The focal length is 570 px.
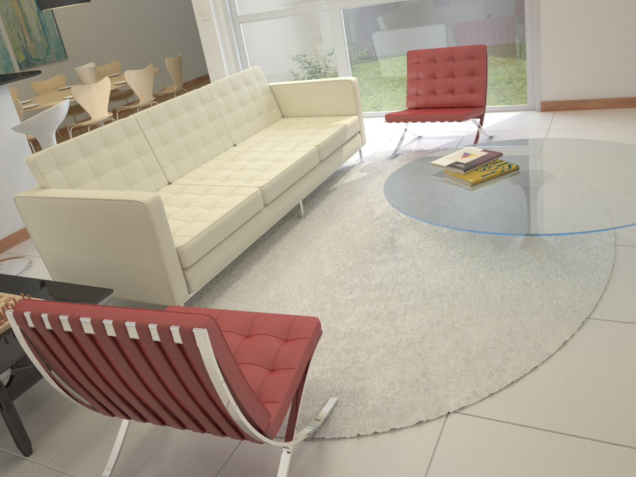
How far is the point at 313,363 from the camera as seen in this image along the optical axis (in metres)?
2.51

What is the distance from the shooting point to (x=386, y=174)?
449 centimetres

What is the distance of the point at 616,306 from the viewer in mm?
2522

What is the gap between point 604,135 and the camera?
4504mm

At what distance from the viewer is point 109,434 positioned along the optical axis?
2.34 metres

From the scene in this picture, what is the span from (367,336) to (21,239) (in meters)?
3.22

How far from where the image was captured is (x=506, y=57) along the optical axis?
535 centimetres

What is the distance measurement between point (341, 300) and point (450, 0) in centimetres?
373

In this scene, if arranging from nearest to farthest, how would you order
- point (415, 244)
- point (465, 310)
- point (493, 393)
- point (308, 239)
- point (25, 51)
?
point (493, 393), point (465, 310), point (415, 244), point (308, 239), point (25, 51)

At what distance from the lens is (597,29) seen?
191 inches

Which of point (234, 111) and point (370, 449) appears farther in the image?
point (234, 111)

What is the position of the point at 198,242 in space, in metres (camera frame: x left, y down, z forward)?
(0.62, 0.02, 2.91)

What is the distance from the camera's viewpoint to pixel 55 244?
3.07m

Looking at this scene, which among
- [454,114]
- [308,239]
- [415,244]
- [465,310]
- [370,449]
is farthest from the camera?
[454,114]

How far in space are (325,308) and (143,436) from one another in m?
1.04

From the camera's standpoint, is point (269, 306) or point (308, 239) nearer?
point (269, 306)

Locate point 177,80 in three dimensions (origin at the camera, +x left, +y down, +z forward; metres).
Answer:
(1.87, -2.10, 7.38)

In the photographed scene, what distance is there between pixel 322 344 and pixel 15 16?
7.26m

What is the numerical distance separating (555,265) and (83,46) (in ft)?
26.3

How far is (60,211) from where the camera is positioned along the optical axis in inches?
115

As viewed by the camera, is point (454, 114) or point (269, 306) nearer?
point (269, 306)

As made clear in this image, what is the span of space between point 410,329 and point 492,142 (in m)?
1.54

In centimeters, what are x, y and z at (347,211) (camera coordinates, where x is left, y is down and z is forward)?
(-20, -19, 397)
